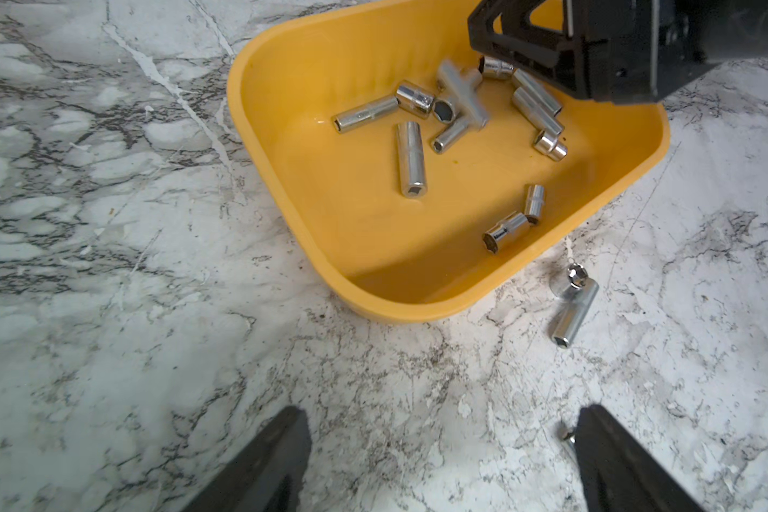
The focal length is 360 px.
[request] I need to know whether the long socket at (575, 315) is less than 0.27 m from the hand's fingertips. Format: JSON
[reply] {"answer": true}
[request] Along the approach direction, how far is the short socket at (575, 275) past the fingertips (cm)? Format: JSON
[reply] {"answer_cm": 11.7}
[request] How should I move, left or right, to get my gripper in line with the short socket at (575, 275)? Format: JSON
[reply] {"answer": "right"}
